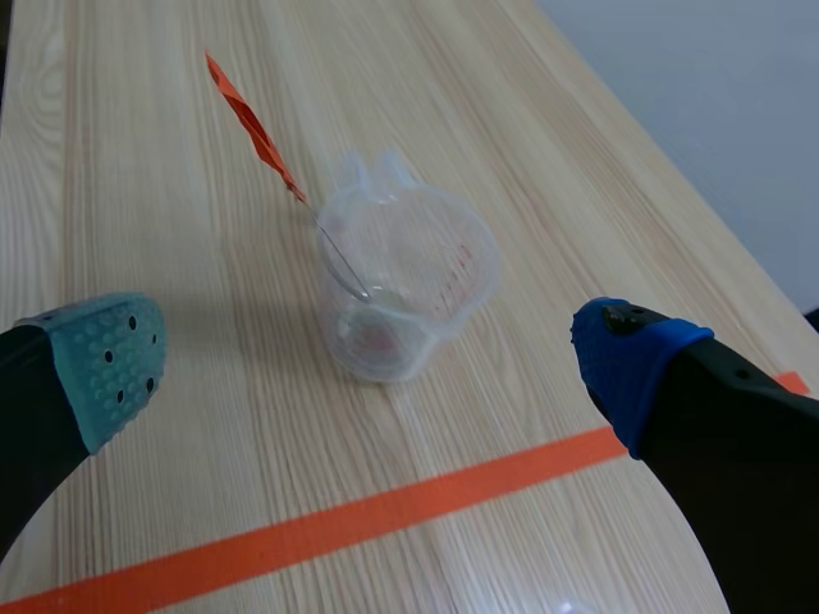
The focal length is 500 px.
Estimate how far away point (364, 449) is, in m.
0.271
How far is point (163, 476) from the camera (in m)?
0.238
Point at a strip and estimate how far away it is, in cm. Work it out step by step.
Pixel: (160, 582)
Endpoints: (308, 516), (319, 555)
Span in pixels = sqrt((319 - 308)^2 + (555 - 516)^2) = 41 px
True span ≈ 1.9 cm
Distance from the camera = focal length * true span / span in pixels = 500 * 1.9 / 41 = 23.2 cm
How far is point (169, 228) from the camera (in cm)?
32.2
